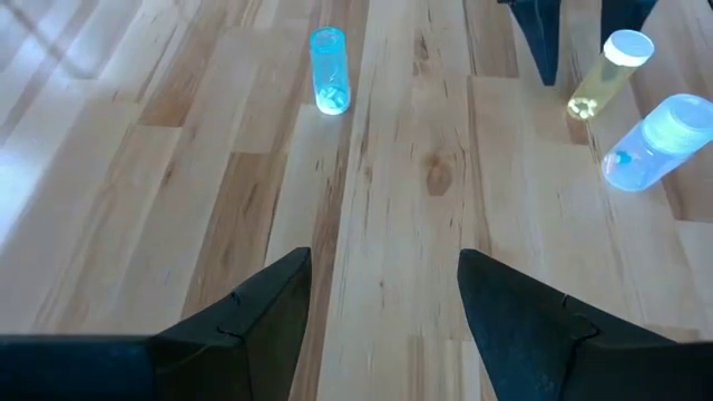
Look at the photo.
Operator: If someone crossed the blue bottle located at (674,131) over to the gripper's opposite side, would it move left or right as seen by the camera?
Robot: left
Operator: Looking through the wrist camera, on which side of the gripper would you not find the blue bottle located at (674,131): right or left?
Robot: left
